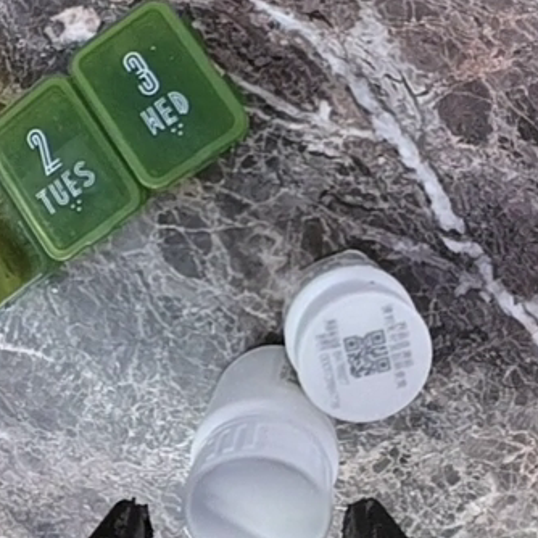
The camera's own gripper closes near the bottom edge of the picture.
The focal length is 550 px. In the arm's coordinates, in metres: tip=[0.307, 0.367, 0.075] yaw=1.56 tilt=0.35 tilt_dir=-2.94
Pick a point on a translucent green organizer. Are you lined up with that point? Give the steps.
Translucent green organizer: pixel (171, 115)
Spot straight below the gripper: (246, 523)
Gap right in the image ≈ -0.019 m
Gap up in the image ≈ 0.078 m
Image right, in the arm's axes = (cos(yaw), sin(yaw)) = (cos(1.56), sin(1.56)) = (0.011, 1.000)
Image up, in the arm's axes = (-sin(yaw), cos(yaw)) = (-1.000, 0.011)
Move = gap right × image right + gap up × image up = -0.019 × (0.011, 1.000) + 0.078 × (-1.000, 0.011) = (-0.078, -0.018) m
Target = tip + move = (0.307, 0.367) + (-0.078, -0.018) = (0.229, 0.349) m
Length of the move = √((-0.078)² + (-0.018)²) = 0.080 m
Lined up (within 0.02 m)? 0.080 ≥ 0.02, so no
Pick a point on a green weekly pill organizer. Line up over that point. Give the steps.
Green weekly pill organizer: pixel (21, 195)
Spot straight below the gripper: (246, 523)
Gap right in the image ≈ -0.057 m
Gap up in the image ≈ 0.060 m
Image right, in the arm's axes = (cos(yaw), sin(yaw)) = (cos(1.56), sin(1.56)) = (0.011, 1.000)
Image up, in the arm's axes = (-sin(yaw), cos(yaw)) = (-1.000, 0.011)
Move = gap right × image right + gap up × image up = -0.057 × (0.011, 1.000) + 0.060 × (-1.000, 0.011) = (-0.061, -0.056) m
Target = tip + move = (0.307, 0.367) + (-0.061, -0.056) = (0.246, 0.311) m
Length of the move = √((-0.061)² + (-0.056)²) = 0.083 m
Lined up before the move (within 0.02 m)? 0.083 ≥ 0.02, so no
